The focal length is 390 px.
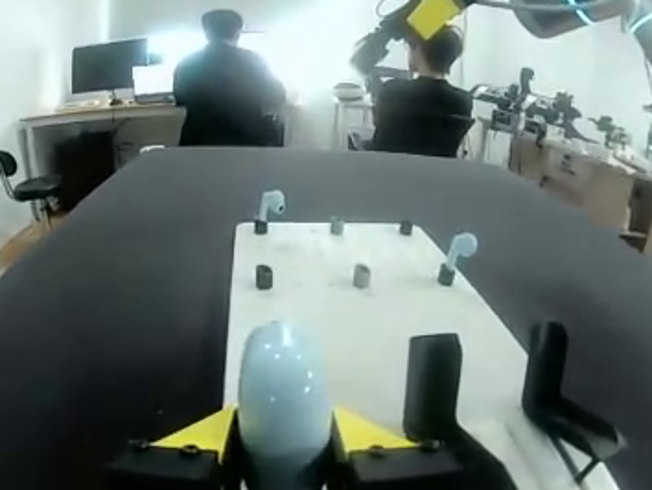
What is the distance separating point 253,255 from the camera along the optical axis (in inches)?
10.45

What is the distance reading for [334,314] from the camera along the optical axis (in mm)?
210

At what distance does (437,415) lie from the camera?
124mm

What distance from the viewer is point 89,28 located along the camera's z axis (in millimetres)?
2037

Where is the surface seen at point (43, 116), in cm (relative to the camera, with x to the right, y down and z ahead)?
(-153.8, -74.5, 164.6)

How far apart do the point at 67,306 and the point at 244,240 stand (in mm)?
137

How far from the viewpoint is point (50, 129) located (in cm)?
198.4

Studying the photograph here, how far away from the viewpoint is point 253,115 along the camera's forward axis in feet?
5.11

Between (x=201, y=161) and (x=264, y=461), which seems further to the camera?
(x=201, y=161)

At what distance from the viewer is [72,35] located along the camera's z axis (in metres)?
2.01

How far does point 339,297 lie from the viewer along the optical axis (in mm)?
226

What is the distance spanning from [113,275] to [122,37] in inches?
105.55

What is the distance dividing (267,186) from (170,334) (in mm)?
274

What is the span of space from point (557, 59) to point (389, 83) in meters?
1.96

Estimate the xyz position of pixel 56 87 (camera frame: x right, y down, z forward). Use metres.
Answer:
(-1.748, -1.089, 1.960)

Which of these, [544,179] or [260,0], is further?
[260,0]

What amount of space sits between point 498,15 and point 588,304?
2.91 m

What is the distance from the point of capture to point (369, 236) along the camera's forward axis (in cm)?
31.5

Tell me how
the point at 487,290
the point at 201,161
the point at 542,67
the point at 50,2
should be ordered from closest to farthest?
1. the point at 487,290
2. the point at 201,161
3. the point at 50,2
4. the point at 542,67

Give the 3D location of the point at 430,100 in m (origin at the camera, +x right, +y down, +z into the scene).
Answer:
(0.434, -0.589, 1.471)

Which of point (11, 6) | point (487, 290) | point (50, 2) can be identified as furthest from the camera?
point (50, 2)

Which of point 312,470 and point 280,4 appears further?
point 280,4

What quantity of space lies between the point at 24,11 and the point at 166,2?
0.96m
